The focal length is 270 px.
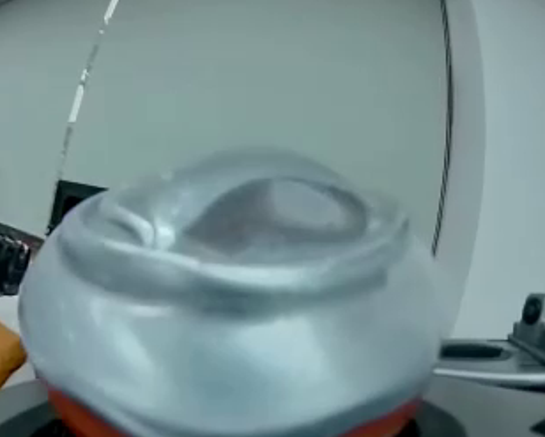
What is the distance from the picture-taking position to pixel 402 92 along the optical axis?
1035mm

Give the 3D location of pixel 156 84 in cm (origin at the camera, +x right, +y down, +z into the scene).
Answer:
(-50.6, -62.7, 107.6)

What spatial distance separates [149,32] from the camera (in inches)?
43.11

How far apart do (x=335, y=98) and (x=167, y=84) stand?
0.726 meters

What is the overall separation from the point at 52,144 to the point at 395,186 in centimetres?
162.7

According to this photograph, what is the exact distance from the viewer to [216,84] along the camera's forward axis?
106.5 centimetres

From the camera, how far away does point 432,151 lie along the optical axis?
3.337ft

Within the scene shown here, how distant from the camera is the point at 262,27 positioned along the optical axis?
42.32 inches

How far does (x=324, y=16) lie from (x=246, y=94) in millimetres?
529

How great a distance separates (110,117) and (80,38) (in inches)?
25.00

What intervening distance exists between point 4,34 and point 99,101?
4.467 feet

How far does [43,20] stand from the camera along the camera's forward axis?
3.725 feet

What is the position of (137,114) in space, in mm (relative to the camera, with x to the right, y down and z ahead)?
(-597, -487, 1070)

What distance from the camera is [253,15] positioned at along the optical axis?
1082 millimetres

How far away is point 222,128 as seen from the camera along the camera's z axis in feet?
3.451

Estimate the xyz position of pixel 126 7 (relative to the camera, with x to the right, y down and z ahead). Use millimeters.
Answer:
(-736, -1178, 1111)

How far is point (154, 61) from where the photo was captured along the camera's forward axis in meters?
1.083

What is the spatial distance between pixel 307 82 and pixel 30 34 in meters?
1.827
